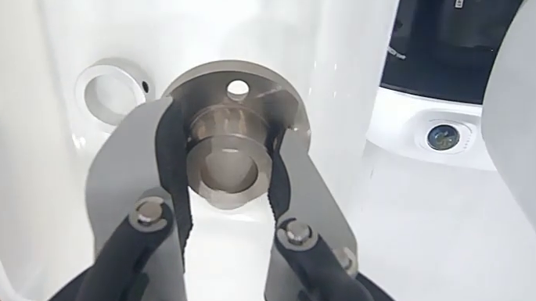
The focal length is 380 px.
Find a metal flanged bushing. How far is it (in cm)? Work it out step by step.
Location: (236, 109)
Edge pixels: (224, 61), (259, 195)
Span in pixels = sqrt((259 - 224)^2 + (195 - 61)^2) = 138 px
Actual span ≈ 4.7 cm
Depth = focal length * actual span / span in pixels = 380 * 4.7 / 138 = 12.9 cm
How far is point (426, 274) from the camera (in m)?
1.254
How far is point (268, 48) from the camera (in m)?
0.224
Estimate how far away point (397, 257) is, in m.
1.233
